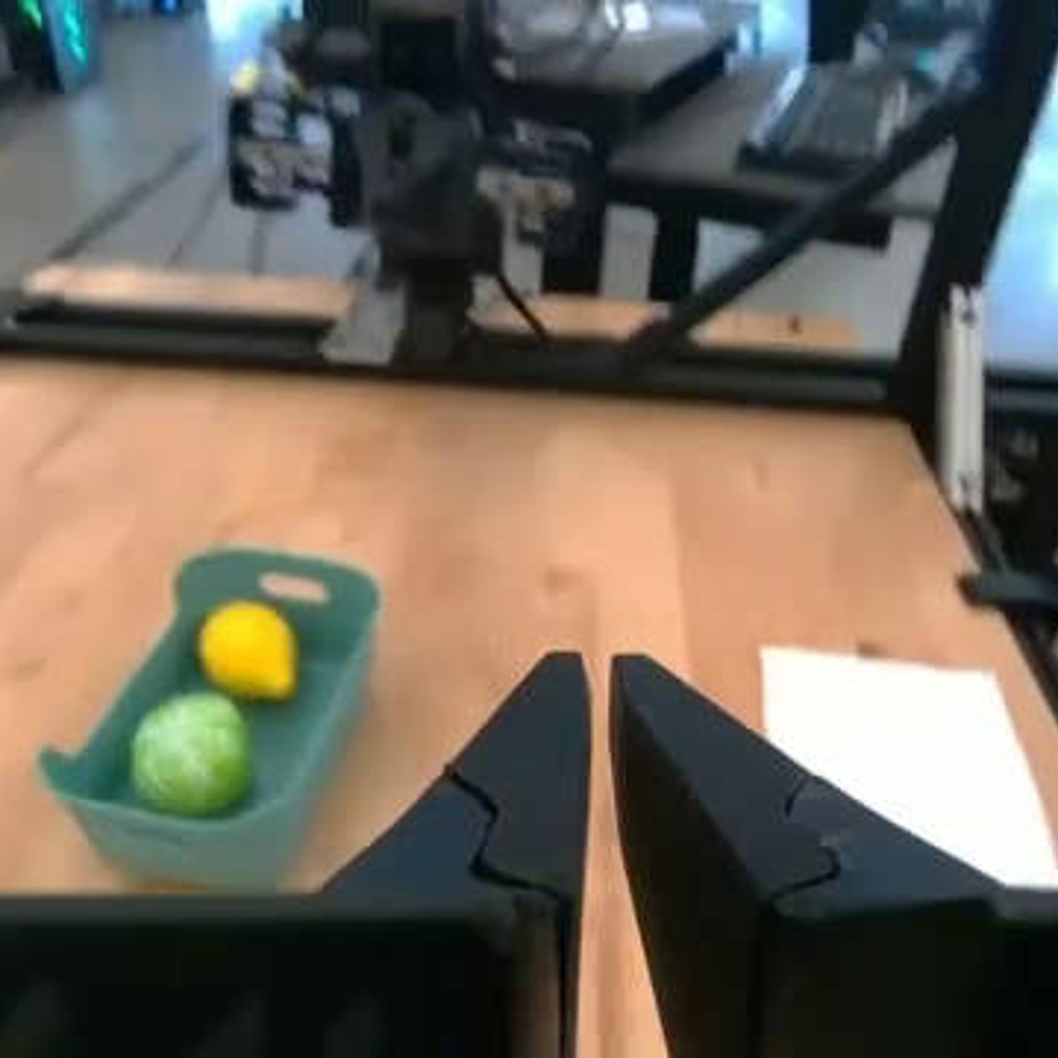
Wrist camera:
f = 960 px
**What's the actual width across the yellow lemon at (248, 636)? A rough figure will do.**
about 5 cm

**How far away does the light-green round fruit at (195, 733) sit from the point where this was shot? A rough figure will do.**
about 39 cm

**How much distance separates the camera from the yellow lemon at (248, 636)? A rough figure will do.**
about 44 cm

